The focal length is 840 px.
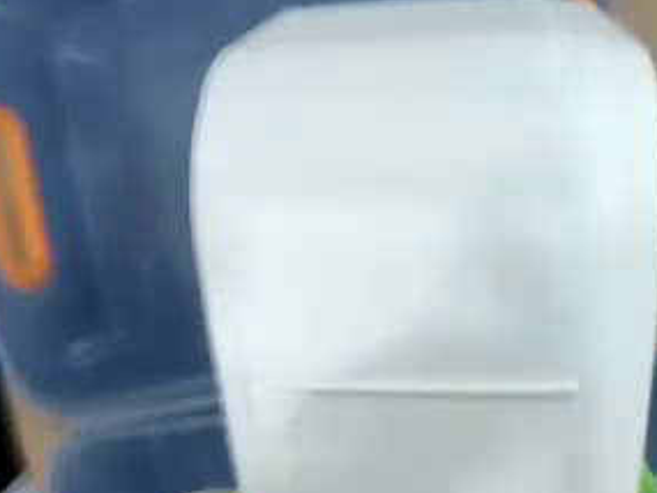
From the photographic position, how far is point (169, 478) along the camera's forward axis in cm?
41.7

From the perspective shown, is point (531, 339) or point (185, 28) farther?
point (185, 28)

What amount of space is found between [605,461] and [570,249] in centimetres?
2.5

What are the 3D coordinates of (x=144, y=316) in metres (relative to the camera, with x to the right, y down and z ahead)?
(-0.094, 0.036, 0.417)

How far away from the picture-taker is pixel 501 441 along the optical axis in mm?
85

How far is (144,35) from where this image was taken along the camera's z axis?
41.1 centimetres

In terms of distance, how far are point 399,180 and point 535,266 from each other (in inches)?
0.60

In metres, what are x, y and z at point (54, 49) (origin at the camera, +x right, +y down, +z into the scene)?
(-0.147, -0.101, 0.418)

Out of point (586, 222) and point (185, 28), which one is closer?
point (586, 222)

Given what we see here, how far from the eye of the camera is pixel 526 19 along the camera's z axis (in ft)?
0.267

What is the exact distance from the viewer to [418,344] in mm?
82

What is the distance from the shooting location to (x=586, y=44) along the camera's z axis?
76 mm

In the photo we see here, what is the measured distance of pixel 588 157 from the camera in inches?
2.88

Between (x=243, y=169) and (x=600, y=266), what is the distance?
1.40 inches

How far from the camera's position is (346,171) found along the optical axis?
3.08 inches

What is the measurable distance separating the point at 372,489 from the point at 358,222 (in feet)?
0.102

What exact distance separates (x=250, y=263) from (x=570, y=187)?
0.105 feet

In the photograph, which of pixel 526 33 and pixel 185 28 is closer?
pixel 526 33

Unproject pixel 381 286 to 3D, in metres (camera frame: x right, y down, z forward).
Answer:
(0.005, 0.004, 0.081)

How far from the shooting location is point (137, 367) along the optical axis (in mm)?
411
